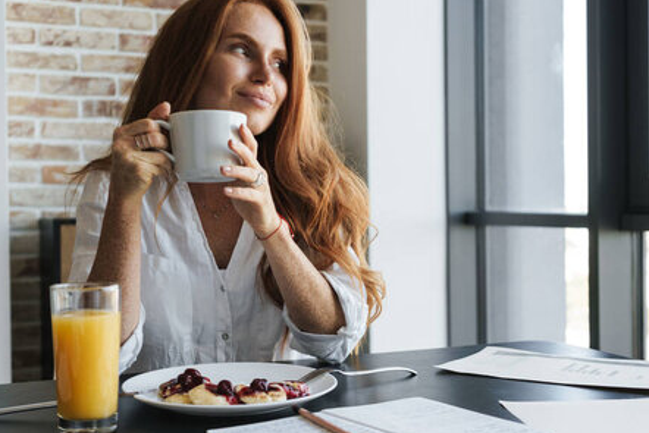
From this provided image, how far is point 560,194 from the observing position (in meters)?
2.60

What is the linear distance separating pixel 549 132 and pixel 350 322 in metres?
1.45

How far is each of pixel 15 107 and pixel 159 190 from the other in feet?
4.07

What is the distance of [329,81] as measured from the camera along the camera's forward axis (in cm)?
313

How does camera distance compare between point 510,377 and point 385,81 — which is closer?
point 510,377

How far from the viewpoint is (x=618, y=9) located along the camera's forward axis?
90.8 inches

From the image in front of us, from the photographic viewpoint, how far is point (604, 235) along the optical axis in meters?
2.34

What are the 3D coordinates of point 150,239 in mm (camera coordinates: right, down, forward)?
(-336, 45, 1607)

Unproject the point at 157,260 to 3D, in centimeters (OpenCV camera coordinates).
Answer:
(-31, 8, 156)

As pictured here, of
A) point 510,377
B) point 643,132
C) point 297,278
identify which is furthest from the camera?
point 643,132

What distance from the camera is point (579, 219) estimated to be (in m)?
2.47

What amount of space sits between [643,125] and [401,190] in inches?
35.3

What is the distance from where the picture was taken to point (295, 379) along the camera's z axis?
115 cm

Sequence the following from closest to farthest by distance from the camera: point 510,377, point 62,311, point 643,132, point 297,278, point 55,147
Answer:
1. point 62,311
2. point 510,377
3. point 297,278
4. point 643,132
5. point 55,147

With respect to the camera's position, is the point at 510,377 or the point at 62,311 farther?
the point at 510,377

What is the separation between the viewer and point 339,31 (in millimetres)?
3058

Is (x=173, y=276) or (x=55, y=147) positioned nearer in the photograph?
(x=173, y=276)

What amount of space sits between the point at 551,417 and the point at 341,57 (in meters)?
2.24

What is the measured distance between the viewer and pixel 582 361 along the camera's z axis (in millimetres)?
1274

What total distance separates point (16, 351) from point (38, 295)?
0.62 feet

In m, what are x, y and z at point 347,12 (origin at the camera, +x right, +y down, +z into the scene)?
(0.08, -0.73, 3.00)

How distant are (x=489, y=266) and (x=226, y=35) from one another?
1608 millimetres

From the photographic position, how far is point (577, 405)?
3.33ft
